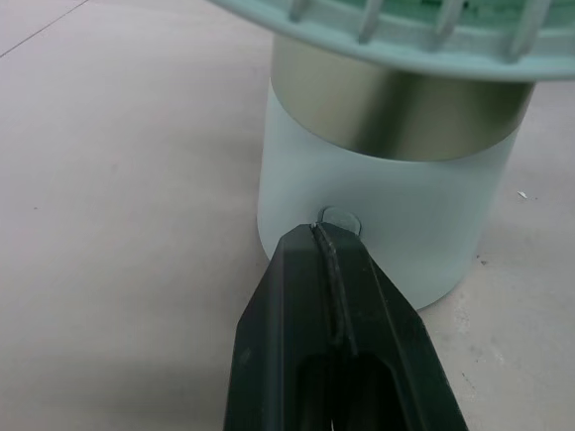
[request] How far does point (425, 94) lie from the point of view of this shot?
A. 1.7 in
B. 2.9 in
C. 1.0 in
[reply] B.
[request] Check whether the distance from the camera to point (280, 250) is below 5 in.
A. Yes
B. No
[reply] A.
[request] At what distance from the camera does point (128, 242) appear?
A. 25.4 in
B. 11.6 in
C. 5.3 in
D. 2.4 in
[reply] C.
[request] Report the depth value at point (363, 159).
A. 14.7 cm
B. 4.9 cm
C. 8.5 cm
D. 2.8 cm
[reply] C.
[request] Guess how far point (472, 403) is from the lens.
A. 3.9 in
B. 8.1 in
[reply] A.
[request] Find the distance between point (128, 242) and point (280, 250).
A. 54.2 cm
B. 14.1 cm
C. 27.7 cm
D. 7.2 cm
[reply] D.
